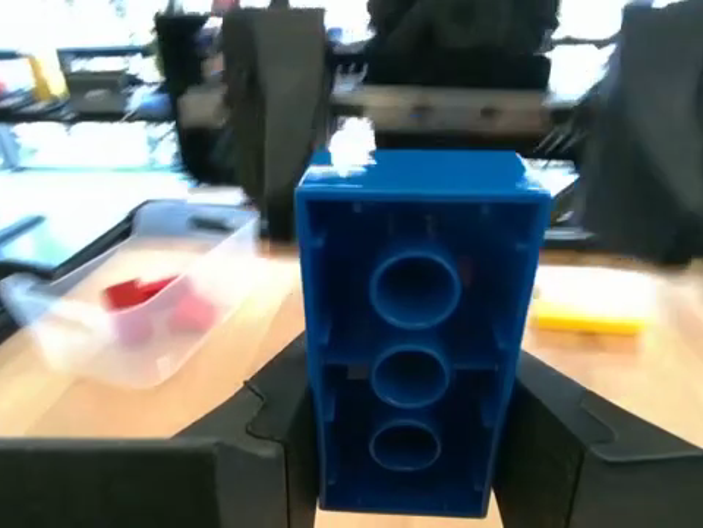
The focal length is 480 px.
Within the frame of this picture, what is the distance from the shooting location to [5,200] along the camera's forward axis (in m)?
3.31

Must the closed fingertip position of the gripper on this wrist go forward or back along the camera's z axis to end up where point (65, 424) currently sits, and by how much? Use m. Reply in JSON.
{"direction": "forward", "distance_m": 0.243}

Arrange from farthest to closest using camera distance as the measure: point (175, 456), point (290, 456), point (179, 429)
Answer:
point (179, 429) > point (290, 456) > point (175, 456)

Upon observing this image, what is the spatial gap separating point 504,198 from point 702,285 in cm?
56.0

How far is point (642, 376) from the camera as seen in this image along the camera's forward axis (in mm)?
381

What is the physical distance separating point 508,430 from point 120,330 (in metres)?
0.34

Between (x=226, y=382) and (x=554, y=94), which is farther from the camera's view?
(x=226, y=382)

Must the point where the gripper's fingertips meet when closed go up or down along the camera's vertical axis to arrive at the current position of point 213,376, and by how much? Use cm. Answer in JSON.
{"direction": "down", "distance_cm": 7.4}

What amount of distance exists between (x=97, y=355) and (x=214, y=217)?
8.38 inches

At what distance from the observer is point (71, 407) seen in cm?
36.7

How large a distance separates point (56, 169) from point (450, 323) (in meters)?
4.06

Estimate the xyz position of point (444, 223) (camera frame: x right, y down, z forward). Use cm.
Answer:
(1.4, -0.6, 7.2)

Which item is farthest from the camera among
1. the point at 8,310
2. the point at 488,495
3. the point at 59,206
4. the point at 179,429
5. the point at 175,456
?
the point at 59,206

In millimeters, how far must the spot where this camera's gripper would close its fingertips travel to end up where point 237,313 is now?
391

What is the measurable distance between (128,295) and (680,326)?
0.51 meters

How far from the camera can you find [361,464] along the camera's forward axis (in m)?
0.09

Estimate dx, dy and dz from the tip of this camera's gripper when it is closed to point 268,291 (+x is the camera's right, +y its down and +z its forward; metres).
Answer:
(-0.100, 0.010, 0.404)

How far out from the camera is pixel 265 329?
0.45 m

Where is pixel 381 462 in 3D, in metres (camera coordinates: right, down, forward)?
(0.005, 0.036, 0.086)

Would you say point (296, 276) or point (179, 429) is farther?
point (296, 276)

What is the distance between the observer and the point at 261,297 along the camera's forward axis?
504 mm

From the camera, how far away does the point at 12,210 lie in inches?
124.01

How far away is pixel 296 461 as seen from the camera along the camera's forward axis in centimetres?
6.6

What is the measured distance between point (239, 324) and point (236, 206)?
0.16 meters

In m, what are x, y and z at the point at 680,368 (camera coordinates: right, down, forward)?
(0.274, 0.087, 0.387)

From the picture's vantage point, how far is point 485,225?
7.1 centimetres

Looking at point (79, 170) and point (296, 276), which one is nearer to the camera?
point (296, 276)
